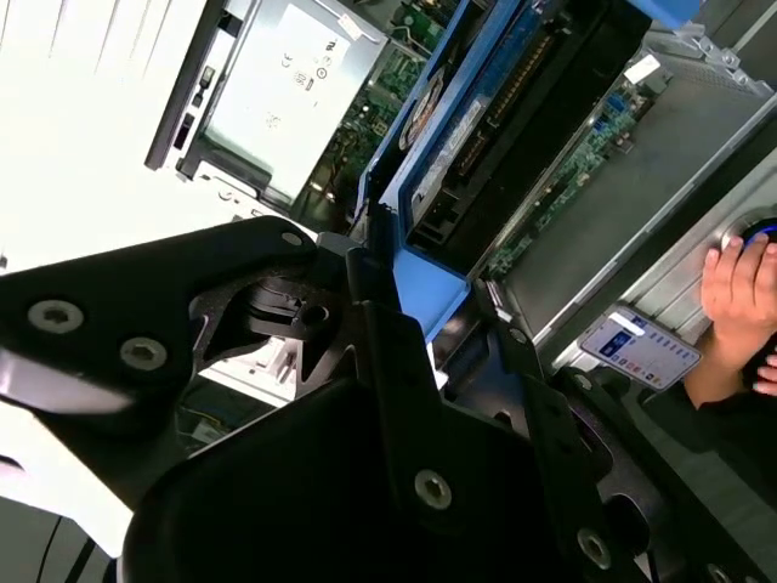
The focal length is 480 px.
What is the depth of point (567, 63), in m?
0.12
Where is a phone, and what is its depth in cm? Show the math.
Location: (637, 346)
Opposite edges: (624, 373), (654, 322)
Size in pixels = √((654 - 624)² + (373 - 322)²) = 59 px
Physical size ≈ 8.0 cm
Distance = focal length · physical size / size in pixels = 480 · 8.0 / 59 = 65.1 cm
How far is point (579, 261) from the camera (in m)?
0.42
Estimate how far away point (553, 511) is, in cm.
7.3
